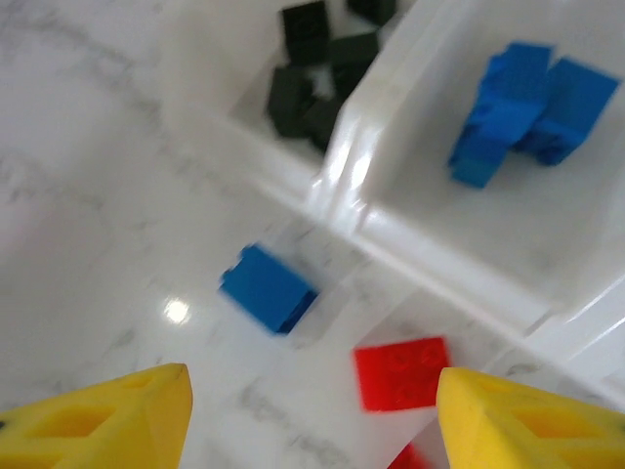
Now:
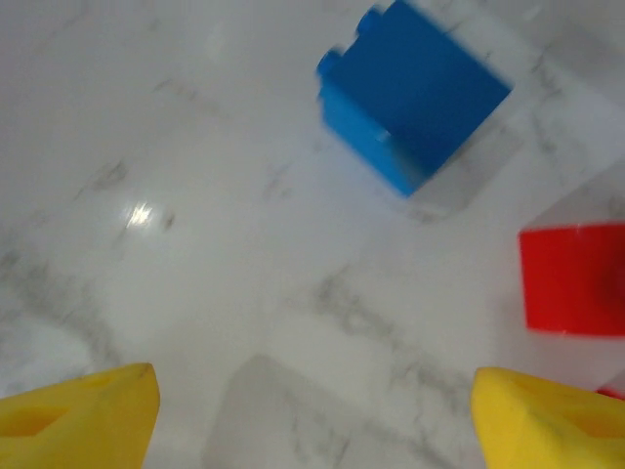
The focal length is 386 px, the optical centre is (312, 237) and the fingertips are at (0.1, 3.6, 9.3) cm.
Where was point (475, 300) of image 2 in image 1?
[330, 394]
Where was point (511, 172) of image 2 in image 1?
[345, 313]
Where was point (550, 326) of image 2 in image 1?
[375, 407]
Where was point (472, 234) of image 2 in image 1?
[326, 354]
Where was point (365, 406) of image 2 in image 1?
[271, 466]
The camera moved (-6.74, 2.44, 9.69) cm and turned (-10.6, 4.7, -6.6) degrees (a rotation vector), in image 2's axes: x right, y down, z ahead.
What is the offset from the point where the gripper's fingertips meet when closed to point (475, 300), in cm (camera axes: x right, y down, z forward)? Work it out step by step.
In image 1: (330, 394)
Lens distortion: small
With the camera's turn undone = (330, 394) rotated by (10.6, -4.7, 6.6) degrees = (285, 315)
Disparity in x = 285 - 475 = -190 px
Pixels from centre = 285 - 312 = -27 px
Depth = (focal length * move right - pixels from centre * move ahead) / disparity = (386 * (-6.74) - (-27) * 9.69) / (-190) = (-2601.64 - (-261.63)) / (-190) = -2340.01 / (-190) = 12.3 cm
Right of the camera = (x - centre x) * depth / focal length = (475 - 312) * 12.3 / 386 = 5.2 cm
Down from the camera = (y - centre y) * depth / focal length = (300 - 237) * 12.3 / 386 = 2.0 cm
Offset = (right, down, depth) - fingertips = (5.2, 2.0, 12.3) - (0.1, 3.6, 9.3) = (5.1, -1.6, 3.0) cm
Between the fingers? no
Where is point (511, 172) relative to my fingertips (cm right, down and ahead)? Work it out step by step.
In image 1: (345, 313)
Lens distortion: small
With the camera's turn undone = (345, 313) rotated by (10.6, -4.7, 6.6) degrees = (308, 242)
Disparity in x = 308 - 511 = -203 px
Pixels from centre = 308 - 312 = -4 px
Depth = (focal length * move right - pixels from centre * move ahead) / disparity = (386 * (-6.74) - (-4) * 9.69) / (-203) = (-2601.64 - (-38.76)) / (-203) = -2562.88 / (-203) = 12.6 cm
Right of the camera = (x - centre x) * depth / focal length = (511 - 312) * 12.6 / 386 = 6.5 cm
Down from the camera = (y - centre y) * depth / focal length = (172 - 237) * 12.6 / 386 = -2.1 cm
Offset = (right, down, depth) - fingertips = (6.5, -2.1, 12.6) - (0.1, 3.6, 9.3) = (6.4, -5.7, 3.3) cm
Between the fingers? no
